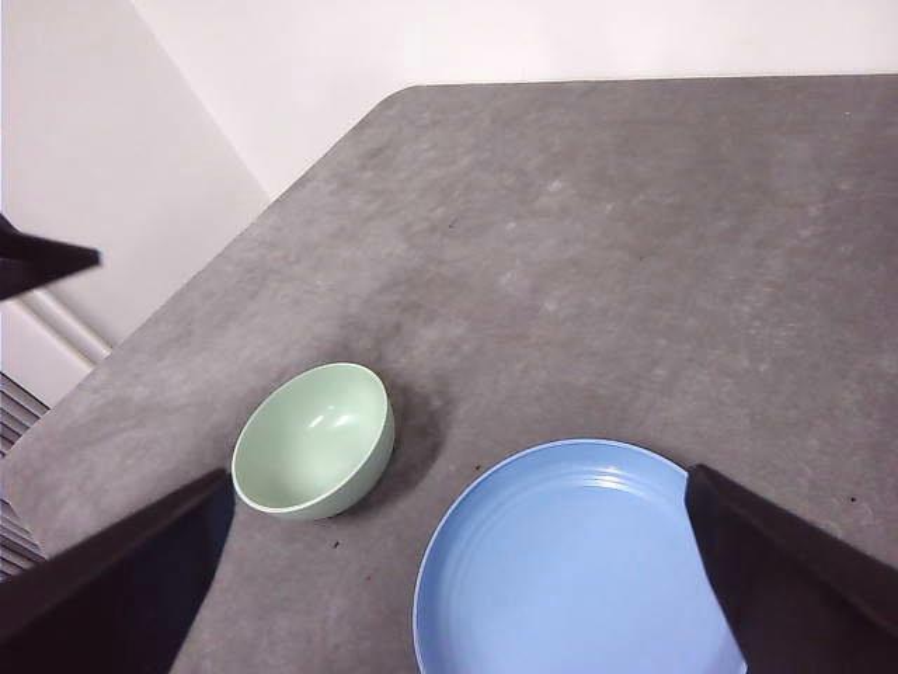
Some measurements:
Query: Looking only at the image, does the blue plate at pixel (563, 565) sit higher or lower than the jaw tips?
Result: lower
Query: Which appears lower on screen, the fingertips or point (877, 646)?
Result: point (877, 646)
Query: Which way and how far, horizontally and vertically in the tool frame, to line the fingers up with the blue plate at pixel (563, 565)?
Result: right 0.064 m, down 0.207 m
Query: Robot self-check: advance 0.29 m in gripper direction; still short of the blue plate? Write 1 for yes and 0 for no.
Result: 0
